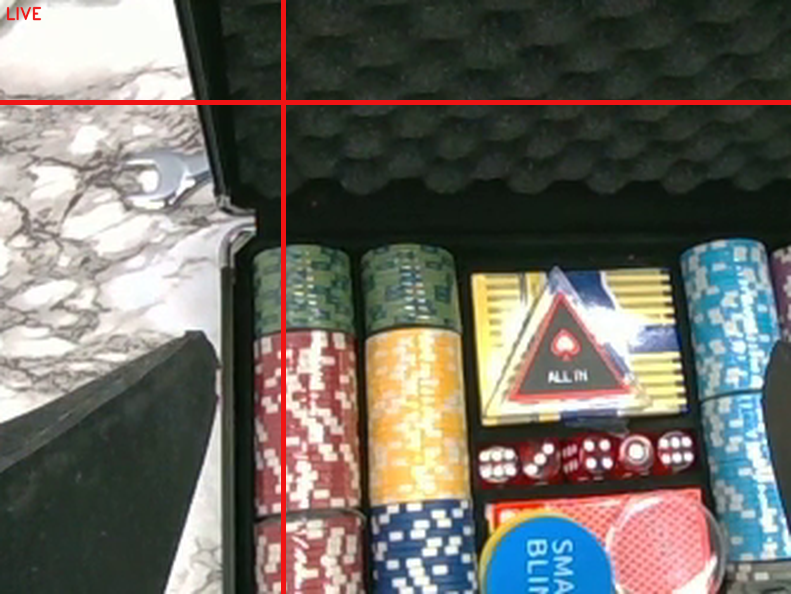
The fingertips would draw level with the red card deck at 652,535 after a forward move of 7.3 cm.
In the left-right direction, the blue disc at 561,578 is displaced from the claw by 2.0 cm right.
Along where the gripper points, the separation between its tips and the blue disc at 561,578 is 5.1 cm.
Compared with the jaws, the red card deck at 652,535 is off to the right.
